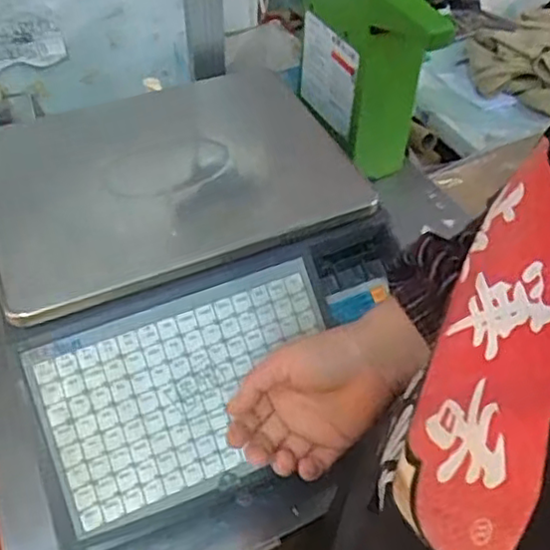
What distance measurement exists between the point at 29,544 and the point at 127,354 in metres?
0.179

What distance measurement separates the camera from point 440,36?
59.1cm

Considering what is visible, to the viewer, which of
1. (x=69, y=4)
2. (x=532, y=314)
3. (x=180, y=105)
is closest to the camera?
(x=532, y=314)

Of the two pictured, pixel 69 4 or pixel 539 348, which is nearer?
pixel 539 348

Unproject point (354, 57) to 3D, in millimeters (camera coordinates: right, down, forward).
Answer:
(88, -242, 707)

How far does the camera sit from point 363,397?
18.63 inches

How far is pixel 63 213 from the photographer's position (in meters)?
0.569

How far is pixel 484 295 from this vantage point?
25.4cm

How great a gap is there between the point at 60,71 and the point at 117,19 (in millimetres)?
102

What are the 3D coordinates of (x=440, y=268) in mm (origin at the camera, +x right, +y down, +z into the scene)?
(114, -5, 448)

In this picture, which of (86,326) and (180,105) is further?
(180,105)

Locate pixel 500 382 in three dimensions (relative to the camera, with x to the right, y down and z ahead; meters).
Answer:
(0.078, 0.036, 0.228)

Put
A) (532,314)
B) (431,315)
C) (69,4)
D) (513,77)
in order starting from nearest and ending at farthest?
(532,314)
(431,315)
(69,4)
(513,77)

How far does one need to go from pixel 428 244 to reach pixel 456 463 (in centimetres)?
24.9

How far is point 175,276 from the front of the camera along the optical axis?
523 mm

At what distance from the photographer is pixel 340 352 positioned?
464mm

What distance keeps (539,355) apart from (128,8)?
2.521ft

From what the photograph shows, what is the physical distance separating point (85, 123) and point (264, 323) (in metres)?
0.276

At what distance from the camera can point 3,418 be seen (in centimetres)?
62.0

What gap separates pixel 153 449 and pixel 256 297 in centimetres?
14.5

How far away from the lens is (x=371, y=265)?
623 mm

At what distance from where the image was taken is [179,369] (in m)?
0.528

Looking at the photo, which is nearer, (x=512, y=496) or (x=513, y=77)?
(x=512, y=496)
